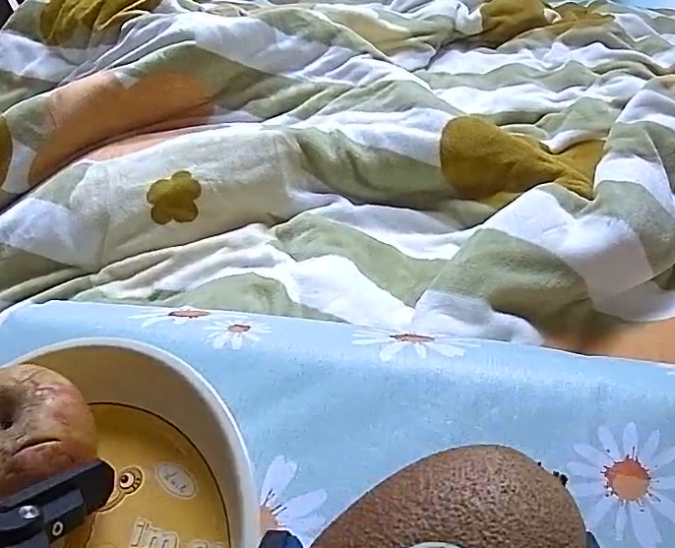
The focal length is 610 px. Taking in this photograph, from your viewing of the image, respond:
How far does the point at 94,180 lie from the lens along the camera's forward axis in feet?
2.273

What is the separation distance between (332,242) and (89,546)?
403mm

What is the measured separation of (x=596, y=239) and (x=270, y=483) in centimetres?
33.7

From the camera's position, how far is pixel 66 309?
36.2 centimetres

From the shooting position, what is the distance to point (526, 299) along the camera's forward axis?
0.428 meters

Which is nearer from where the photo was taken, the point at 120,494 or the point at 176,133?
the point at 120,494

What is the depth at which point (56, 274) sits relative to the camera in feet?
2.202

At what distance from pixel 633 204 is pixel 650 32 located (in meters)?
0.558

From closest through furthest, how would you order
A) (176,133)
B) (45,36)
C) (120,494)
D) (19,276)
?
(120,494) < (19,276) < (176,133) < (45,36)

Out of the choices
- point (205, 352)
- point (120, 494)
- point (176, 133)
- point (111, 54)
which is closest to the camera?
point (120, 494)

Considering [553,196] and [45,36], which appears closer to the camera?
[553,196]

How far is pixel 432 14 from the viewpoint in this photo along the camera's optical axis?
0.922 m

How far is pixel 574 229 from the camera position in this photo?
46.5 cm

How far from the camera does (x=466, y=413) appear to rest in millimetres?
244

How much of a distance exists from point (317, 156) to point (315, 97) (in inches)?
6.32

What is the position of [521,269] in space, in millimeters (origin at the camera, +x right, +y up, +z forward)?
(138, 6, 441)

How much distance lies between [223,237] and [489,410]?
1.476 feet

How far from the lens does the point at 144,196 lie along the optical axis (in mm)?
670

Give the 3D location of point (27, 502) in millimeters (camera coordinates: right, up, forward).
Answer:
(-100, -65, 162)

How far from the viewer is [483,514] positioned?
91 mm

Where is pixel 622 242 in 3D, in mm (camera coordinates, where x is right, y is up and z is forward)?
(228, 32, 454)

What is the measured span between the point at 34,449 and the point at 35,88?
87.5 centimetres

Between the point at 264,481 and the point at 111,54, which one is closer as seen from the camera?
the point at 264,481
